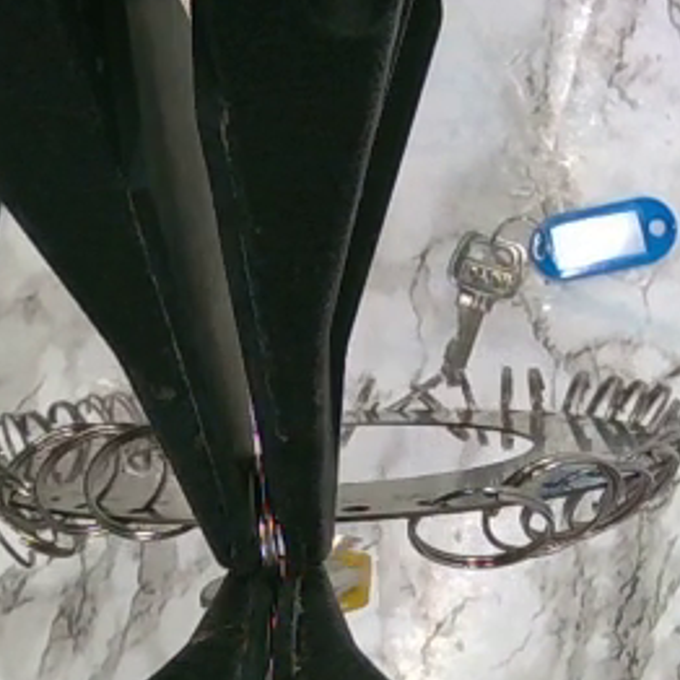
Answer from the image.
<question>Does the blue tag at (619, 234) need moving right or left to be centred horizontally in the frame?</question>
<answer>Left.</answer>
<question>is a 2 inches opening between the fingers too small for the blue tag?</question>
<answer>No.</answer>
